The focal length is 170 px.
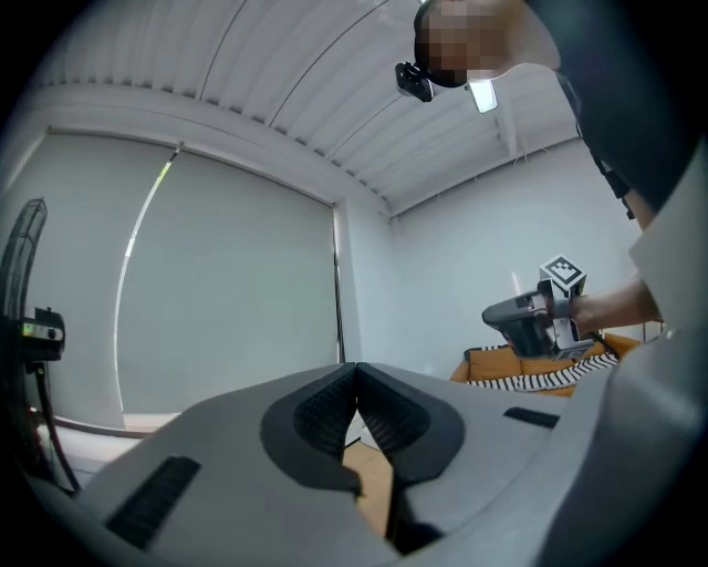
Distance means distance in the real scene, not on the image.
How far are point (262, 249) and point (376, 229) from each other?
1.450m

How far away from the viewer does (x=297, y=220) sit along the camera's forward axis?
60.66 inches

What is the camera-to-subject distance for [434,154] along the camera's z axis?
154.4 cm

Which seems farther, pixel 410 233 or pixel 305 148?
pixel 410 233

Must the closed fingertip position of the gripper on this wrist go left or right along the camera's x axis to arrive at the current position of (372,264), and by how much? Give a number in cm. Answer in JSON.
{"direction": "right", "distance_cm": 20.9}

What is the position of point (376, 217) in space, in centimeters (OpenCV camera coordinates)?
(33.0, -92.0, 222.8)

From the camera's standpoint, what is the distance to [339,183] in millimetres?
1703

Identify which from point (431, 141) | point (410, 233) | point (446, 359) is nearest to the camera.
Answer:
point (431, 141)

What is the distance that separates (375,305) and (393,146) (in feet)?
5.670

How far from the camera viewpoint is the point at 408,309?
2.154 m

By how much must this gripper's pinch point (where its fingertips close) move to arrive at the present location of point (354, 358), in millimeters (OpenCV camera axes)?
(6, 645, 1370)

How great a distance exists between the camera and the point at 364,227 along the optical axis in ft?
6.371

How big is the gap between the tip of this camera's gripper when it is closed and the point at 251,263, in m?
1.309

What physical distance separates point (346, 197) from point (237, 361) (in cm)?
191.8

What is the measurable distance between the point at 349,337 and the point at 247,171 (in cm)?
184.0

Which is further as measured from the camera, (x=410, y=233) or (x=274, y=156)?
(x=410, y=233)

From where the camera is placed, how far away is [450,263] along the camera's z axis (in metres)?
1.845

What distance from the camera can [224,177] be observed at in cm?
105.3

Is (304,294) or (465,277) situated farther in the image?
(465,277)

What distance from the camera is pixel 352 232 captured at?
174.6 centimetres

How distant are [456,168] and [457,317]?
1.851 m

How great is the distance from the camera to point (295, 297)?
136.4 cm

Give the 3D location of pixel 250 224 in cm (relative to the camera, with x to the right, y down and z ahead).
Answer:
(-82.9, -48.0, 118.9)

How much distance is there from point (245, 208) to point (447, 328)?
2392 mm

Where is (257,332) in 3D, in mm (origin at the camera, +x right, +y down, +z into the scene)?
(-677, 349, 1063)

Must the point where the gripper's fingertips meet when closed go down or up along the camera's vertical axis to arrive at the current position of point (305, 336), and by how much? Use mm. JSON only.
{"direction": "down", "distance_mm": 390}

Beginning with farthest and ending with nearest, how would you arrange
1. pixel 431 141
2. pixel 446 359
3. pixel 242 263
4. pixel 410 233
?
pixel 410 233
pixel 446 359
pixel 431 141
pixel 242 263
